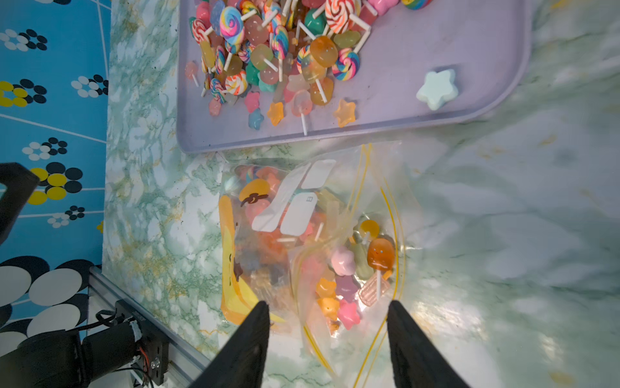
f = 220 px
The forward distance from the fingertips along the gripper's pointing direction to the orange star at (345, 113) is 0.12 metres.
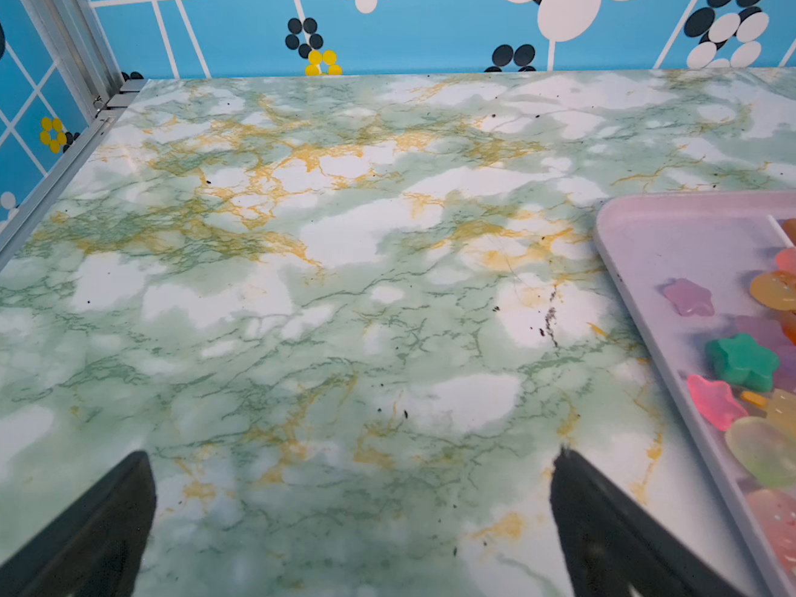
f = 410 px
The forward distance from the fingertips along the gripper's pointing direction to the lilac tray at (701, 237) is 0.15 metres.
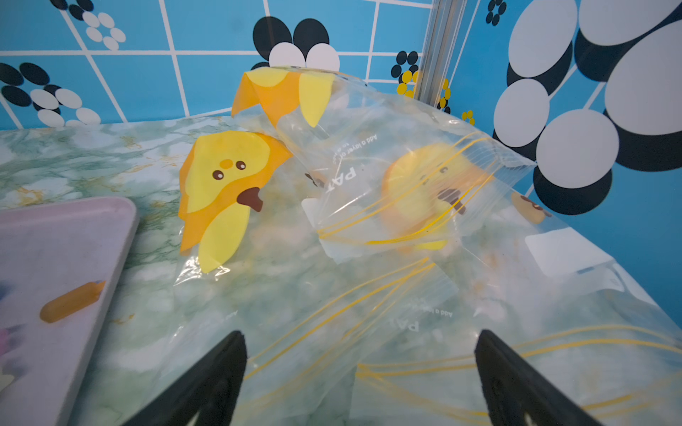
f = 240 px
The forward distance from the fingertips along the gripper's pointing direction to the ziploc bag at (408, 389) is 0.02 metres.
